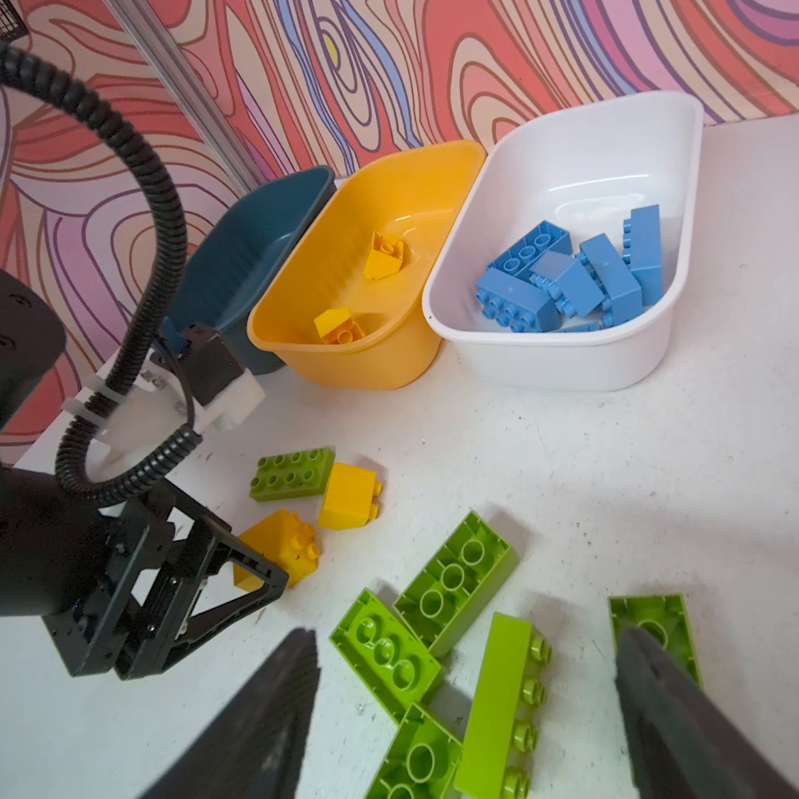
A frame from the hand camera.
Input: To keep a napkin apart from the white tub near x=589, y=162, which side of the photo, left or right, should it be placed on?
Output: left
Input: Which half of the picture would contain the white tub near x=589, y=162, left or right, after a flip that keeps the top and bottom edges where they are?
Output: left
